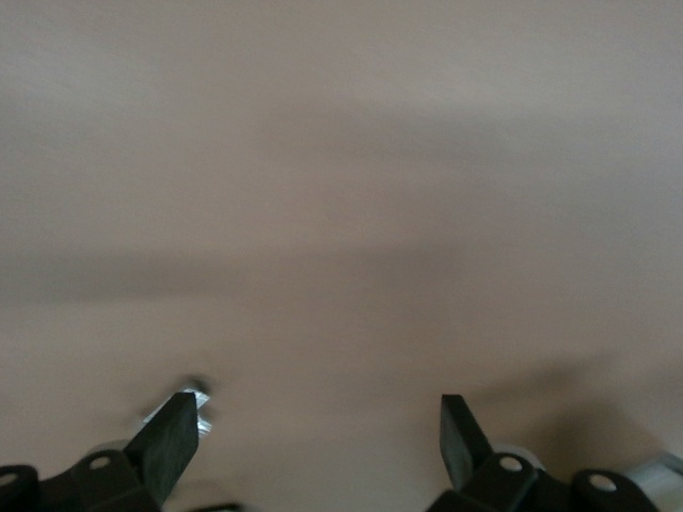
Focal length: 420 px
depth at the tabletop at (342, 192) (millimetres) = 299
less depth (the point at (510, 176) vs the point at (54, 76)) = point at (54, 76)
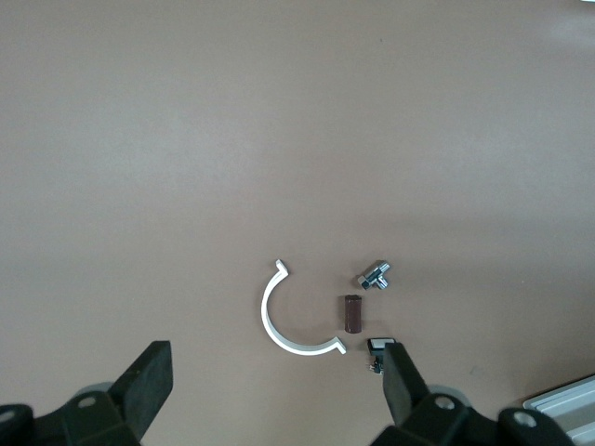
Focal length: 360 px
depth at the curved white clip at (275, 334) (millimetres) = 635
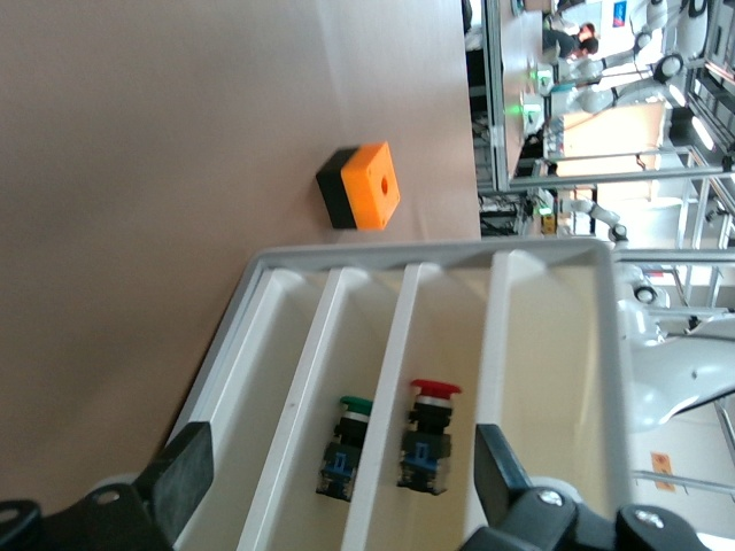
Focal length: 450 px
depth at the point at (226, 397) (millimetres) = 336
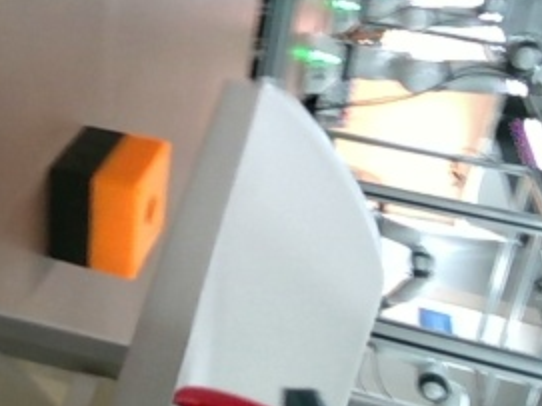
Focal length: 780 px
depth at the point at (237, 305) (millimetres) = 282
